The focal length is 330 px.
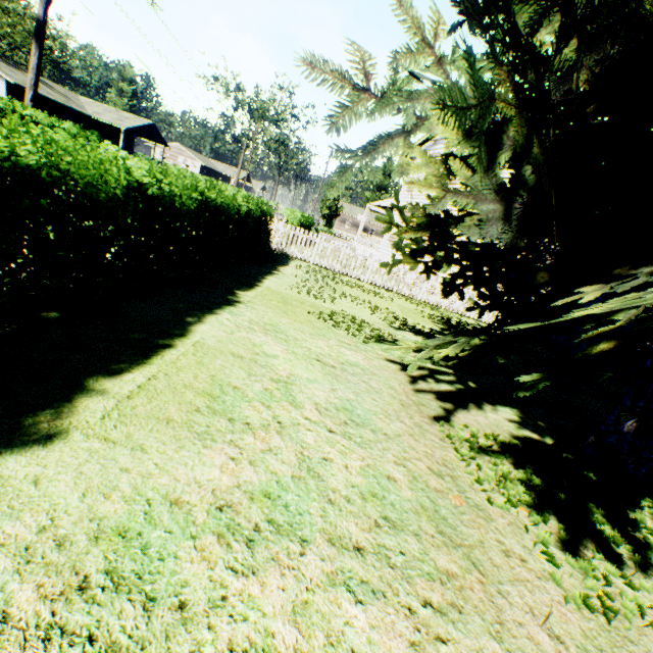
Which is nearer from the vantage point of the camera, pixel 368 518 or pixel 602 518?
pixel 368 518

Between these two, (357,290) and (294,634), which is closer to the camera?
(294,634)

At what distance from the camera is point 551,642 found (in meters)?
2.02

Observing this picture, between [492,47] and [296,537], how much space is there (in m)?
3.14

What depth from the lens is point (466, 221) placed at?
151 inches

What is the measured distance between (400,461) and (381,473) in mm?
352

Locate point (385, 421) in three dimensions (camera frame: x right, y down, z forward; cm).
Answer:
(69, 112, 383)

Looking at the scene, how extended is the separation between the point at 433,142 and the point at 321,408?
2269cm

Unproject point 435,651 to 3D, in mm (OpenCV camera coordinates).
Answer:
(585, 1751, 1759)

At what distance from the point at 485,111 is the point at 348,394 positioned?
321cm

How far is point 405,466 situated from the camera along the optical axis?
317 centimetres

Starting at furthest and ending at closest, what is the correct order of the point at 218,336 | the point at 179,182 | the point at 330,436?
the point at 179,182
the point at 218,336
the point at 330,436

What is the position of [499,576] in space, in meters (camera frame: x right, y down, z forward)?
(1.24, 1.79, 2.34)

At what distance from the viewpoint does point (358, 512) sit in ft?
8.07

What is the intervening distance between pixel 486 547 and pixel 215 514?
6.82 ft

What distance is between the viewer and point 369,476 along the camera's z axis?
2869 millimetres

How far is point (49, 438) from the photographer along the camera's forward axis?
2.20 m

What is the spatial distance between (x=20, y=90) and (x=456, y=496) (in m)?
50.5

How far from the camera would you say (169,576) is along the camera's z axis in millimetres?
1679

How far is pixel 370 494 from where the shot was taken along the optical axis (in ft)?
8.79

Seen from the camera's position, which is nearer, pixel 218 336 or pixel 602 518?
pixel 602 518

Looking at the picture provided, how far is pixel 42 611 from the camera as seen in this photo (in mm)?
1407

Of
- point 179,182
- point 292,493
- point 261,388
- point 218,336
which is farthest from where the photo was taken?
point 179,182
